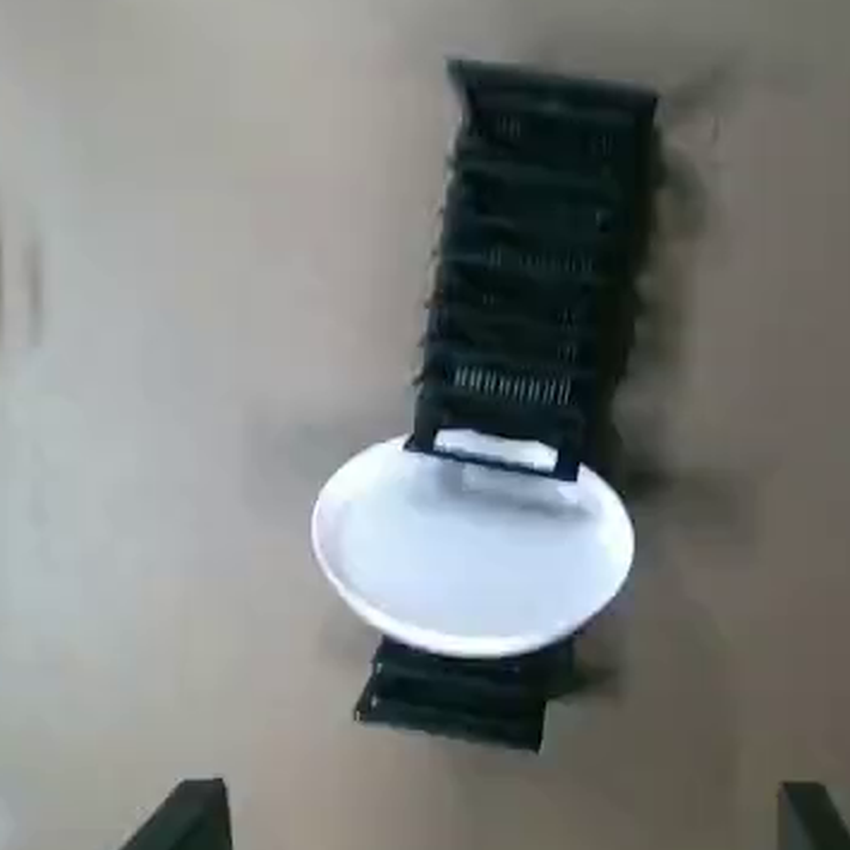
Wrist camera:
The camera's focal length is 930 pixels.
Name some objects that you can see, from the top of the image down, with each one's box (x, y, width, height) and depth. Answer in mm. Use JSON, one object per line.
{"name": "black dish rack", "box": [357, 60, 301, 689], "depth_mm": 565}
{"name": "white plate", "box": [311, 438, 324, 220], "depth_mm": 543}

